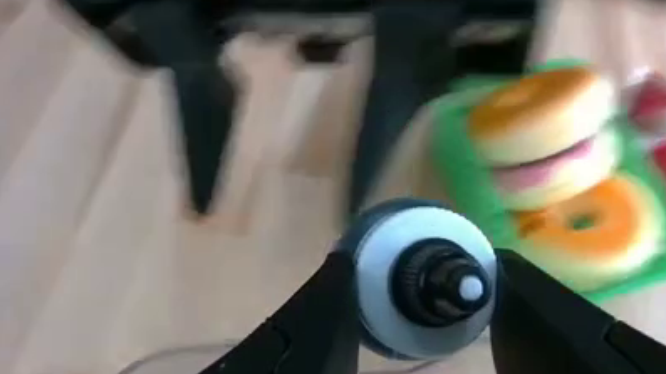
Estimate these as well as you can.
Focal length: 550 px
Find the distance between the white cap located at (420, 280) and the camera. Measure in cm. 9.4
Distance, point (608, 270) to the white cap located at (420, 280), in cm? 22.8
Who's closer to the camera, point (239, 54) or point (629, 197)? point (629, 197)
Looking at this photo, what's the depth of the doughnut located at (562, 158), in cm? 28.7
